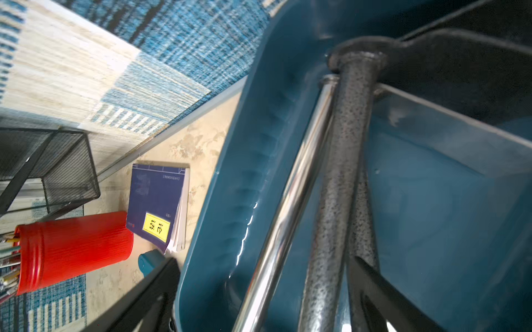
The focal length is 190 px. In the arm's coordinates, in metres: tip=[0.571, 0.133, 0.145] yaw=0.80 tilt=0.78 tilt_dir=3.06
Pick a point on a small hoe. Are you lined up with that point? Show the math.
Small hoe: pixel (342, 178)
Going straight down, the gripper lands at: (325, 227)
Error right in the image ≈ 0.033 m
Error up in the image ≈ 0.045 m
Image right, in the arm's axes = (cos(yaw), sin(yaw)) = (cos(0.80), sin(0.80)) = (0.697, 0.717)
Image up, in the arm's axes = (-sin(yaw), cos(yaw)) = (-0.717, 0.697)
Move = error right × image right + error up × image up = 0.033 × (0.697, 0.717) + 0.045 × (-0.717, 0.697) = (-0.009, 0.055) m
New position = tip + move = (0.571, 0.133) + (-0.009, 0.055) = (0.562, 0.188) m
Length of the move = √((-0.009)² + 0.055²) = 0.056 m
Lined up (within 0.02 m)? 0.056 ≥ 0.02, so no
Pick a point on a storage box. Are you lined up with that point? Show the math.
Storage box: pixel (227, 184)
Going straight down, the gripper lands at: (325, 227)
Error right in the image ≈ -0.086 m
Error up in the image ≈ 0.042 m
Image right, in the arm's axes = (cos(yaw), sin(yaw)) = (cos(0.80), sin(0.80)) = (0.697, 0.717)
Image up, in the arm's axes = (-sin(yaw), cos(yaw)) = (-0.717, 0.697)
Move = error right × image right + error up × image up = -0.086 × (0.697, 0.717) + 0.042 × (-0.717, 0.697) = (-0.090, -0.032) m
New position = tip + move = (0.571, 0.133) + (-0.090, -0.032) = (0.481, 0.101) m
Length of the move = √((-0.090)² + (-0.032)²) = 0.096 m
Lined up (within 0.02 m)? 0.096 ≥ 0.02, so no
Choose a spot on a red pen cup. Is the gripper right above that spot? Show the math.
Red pen cup: pixel (72, 247)
Going straight down, the gripper lands at: (325, 227)
Error right in the image ≈ -0.422 m
Error up in the image ≈ -0.065 m
Image right, in the arm's axes = (cos(yaw), sin(yaw)) = (cos(0.80), sin(0.80)) = (0.697, 0.717)
Image up, in the arm's axes = (-sin(yaw), cos(yaw)) = (-0.717, 0.697)
Move = error right × image right + error up × image up = -0.422 × (0.697, 0.717) + (-0.065) × (-0.717, 0.697) = (-0.248, -0.348) m
New position = tip + move = (0.571, 0.133) + (-0.248, -0.348) = (0.323, -0.215) m
Length of the move = √((-0.248)² + (-0.348)²) = 0.427 m
Lined up (within 0.02 m)? 0.427 ≥ 0.02, so no
